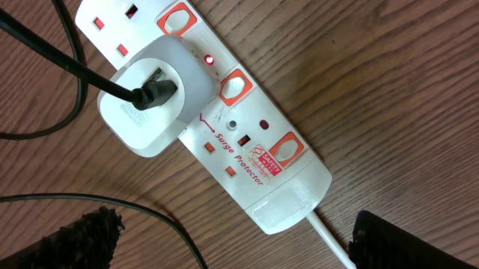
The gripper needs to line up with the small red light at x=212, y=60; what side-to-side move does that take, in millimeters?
left: 16 mm
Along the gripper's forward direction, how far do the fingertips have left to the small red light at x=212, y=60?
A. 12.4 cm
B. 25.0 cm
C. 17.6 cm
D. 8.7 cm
D
